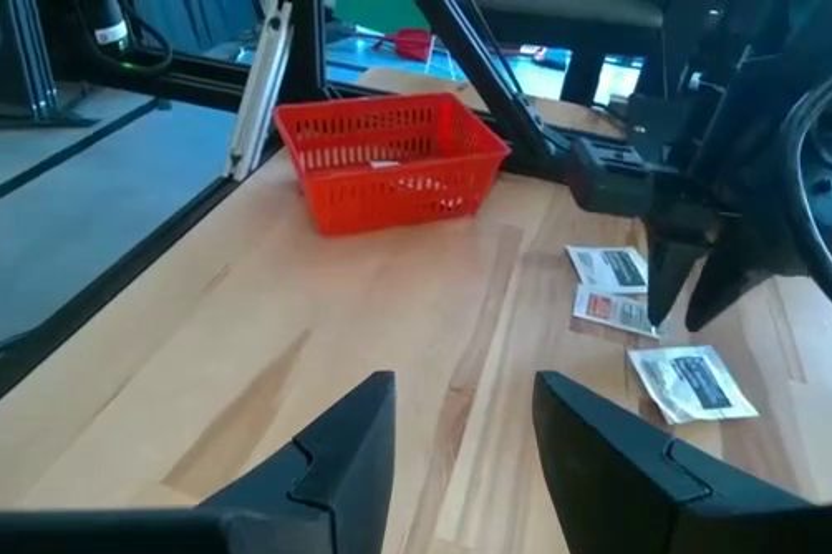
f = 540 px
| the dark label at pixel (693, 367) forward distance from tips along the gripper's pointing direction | 0.193 m |
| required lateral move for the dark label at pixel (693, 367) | right |
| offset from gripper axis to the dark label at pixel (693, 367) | right 0.153 m, then down 0.096 m |
